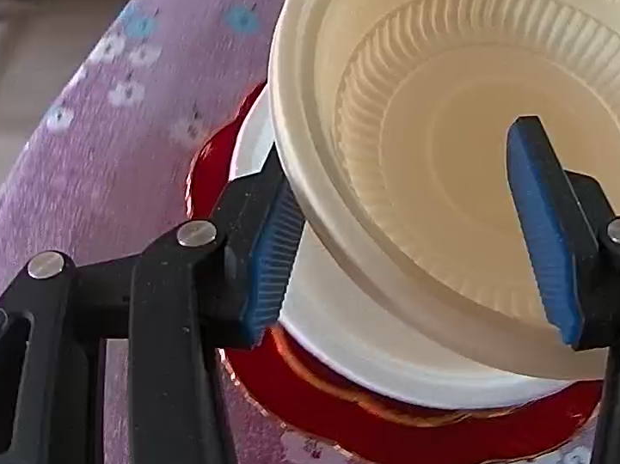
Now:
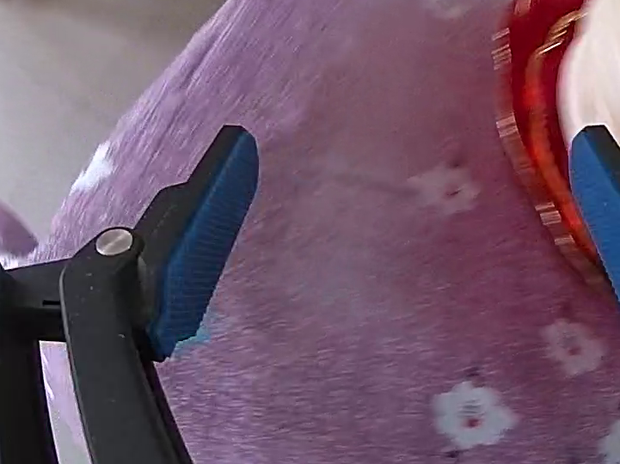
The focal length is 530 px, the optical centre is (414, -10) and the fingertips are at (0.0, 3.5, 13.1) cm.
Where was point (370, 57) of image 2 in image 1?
[117, 204]
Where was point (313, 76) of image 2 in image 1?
[65, 232]
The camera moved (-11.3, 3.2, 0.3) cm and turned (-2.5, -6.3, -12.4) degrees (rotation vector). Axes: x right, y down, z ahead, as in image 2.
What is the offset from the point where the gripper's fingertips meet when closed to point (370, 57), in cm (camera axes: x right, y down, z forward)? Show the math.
In image 1: (117, 204)
Lens distortion: too large to triangulate
Depth by eye ≈ 21.8 cm
Right of the camera = (x - centre x) · depth / focal length = (370 - 414) · 21.8 / 530 = -1.8 cm
Down from the camera = (y - centre y) · depth / focal length = (57 - (-10)) · 21.8 / 530 = 2.8 cm
Offset = (right, down, depth) - fingertips = (-1.8, 2.8, 21.8) - (0.0, 3.5, 13.1) = (-1.8, -0.7, 8.7) cm
Between the fingers? no
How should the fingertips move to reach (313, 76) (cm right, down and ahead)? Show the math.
In image 1: (65, 232)
Lens distortion: too large to triangulate
Depth by eye ≈ 20.1 cm
Right of the camera = (x - centre x) · depth / focal length = (313 - 414) · 20.1 / 530 = -3.8 cm
Down from the camera = (y - centre y) · depth / focal length = (76 - (-10)) · 20.1 / 530 = 3.3 cm
Offset = (right, down, depth) - fingertips = (-3.8, 3.3, 20.1) - (0.0, 3.5, 13.1) = (-3.8, -0.2, 7.0) cm
Between the fingers? no
